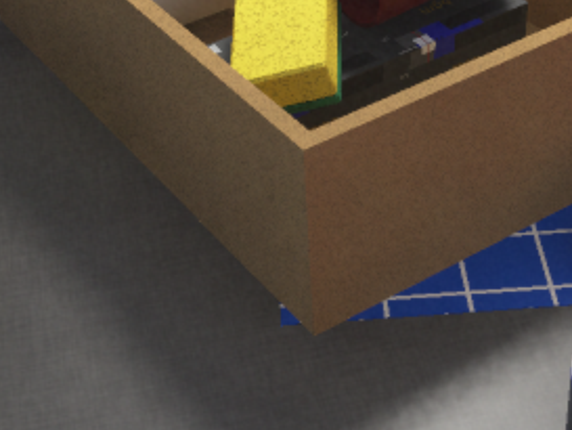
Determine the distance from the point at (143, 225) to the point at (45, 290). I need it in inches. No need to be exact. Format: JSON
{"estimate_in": 3}
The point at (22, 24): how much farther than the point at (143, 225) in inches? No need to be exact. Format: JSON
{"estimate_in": 6}
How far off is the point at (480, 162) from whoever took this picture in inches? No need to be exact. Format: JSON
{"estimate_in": 28}
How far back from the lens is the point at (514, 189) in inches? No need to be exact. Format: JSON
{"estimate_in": 30}
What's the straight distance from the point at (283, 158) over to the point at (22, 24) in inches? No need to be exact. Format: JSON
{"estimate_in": 14}
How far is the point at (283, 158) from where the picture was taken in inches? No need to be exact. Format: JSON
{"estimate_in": 26}
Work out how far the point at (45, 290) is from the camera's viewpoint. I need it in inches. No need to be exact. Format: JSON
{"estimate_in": 30}
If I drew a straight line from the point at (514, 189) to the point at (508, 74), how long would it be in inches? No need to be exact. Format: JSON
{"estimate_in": 3}
